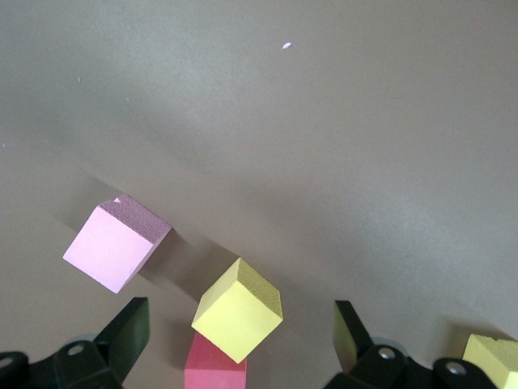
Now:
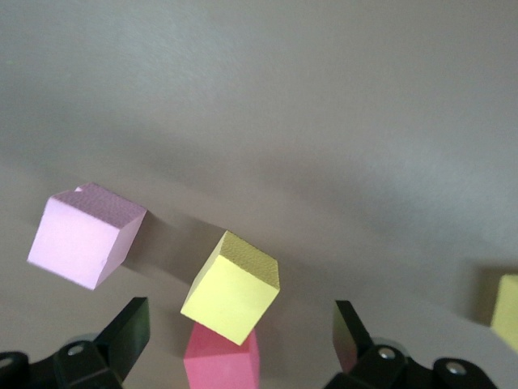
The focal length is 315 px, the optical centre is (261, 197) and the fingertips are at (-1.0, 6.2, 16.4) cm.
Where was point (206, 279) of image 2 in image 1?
[220, 300]
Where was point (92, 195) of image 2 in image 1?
[129, 208]
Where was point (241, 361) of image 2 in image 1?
[237, 379]
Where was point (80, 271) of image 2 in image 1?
[108, 276]
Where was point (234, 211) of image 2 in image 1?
[249, 241]
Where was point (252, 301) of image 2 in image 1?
[256, 325]
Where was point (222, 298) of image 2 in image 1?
[231, 319]
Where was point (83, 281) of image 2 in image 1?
[109, 285]
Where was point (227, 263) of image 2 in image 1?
[242, 289]
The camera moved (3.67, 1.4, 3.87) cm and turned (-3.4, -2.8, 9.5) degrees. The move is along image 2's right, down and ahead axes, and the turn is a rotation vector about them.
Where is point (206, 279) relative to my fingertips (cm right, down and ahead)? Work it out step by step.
Match in image 1: (220, 300)
Lens distortion: small
Without the rotation = (220, 300) rotated by (3.4, 2.8, -9.5) degrees = (252, 283)
Shift in x = 252 - 206 = 46 px
Pixels from centre = 252 - 261 = -9 px
Depth = (focal length * move right - pixels from centre * move ahead) / shift = (315 * 3.67 - (-9) * 3.87) / 46 = (1156.05 - (-34.83)) / 46 = 1190.88 / 46 = 25.9 cm
Right of the camera = (x - centre x) * depth / focal length = (206 - 261) * 25.9 / 315 = -4.5 cm
Down from the camera = (y - centre y) * depth / focal length = (279 - 197) * 25.9 / 315 = 6.7 cm
Offset = (right, down, depth) - fingertips = (-4.5, 6.7, 25.9) - (-1.0, 6.2, 16.4) = (-3.5, 0.5, 9.5) cm
If I closed now, would that point be between the fingertips? no
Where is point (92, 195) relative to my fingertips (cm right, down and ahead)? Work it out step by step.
Match in image 1: (129, 208)
Lens distortion: small
Without the rotation = (129, 208) rotated by (3.4, 2.8, -9.5) degrees = (149, 209)
Shift in x = 149 - 92 = 57 px
Pixels from centre = 149 - 261 = -112 px
Depth = (focal length * move right - pixels from centre * move ahead) / shift = (315 * 3.67 - (-112) * 3.87) / 57 = (1156.05 - (-433.44)) / 57 = 1589.49 / 57 = 27.9 cm
Right of the camera = (x - centre x) * depth / focal length = (92 - 261) * 27.9 / 315 = -15.0 cm
Down from the camera = (y - centre y) * depth / focal length = (195 - 197) * 27.9 / 315 = -0.2 cm
Offset = (right, down, depth) - fingertips = (-15.0, -0.2, 27.9) - (-1.0, 6.2, 16.4) = (-14.0, -6.4, 11.5) cm
If I closed now, would that point be between the fingertips? no
